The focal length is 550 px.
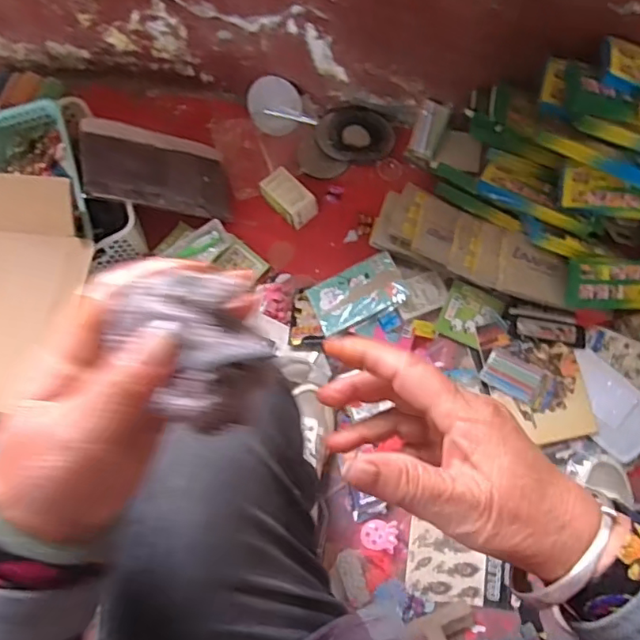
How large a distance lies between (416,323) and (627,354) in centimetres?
33.6

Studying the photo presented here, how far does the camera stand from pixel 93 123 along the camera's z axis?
0.94 metres

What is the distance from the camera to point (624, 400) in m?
0.75

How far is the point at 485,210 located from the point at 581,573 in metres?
0.76

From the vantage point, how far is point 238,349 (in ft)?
0.76

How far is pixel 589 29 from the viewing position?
783 mm

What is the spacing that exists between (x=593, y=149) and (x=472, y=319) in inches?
11.58

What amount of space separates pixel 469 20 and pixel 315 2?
0.738 ft

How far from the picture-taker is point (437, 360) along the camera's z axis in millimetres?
849

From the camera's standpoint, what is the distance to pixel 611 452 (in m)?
0.74

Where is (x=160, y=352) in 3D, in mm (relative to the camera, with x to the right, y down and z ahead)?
(-62, 16, 231)

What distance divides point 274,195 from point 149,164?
0.792 feet

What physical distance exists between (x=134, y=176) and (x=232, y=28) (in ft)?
0.92

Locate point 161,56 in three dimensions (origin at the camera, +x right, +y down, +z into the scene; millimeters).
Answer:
(-255, -436, 1041)

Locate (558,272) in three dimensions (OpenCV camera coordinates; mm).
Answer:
(370, -67, 808)

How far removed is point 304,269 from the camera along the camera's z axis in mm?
943

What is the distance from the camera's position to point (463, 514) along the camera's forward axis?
0.21 metres

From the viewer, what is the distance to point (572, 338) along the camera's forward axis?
0.81m
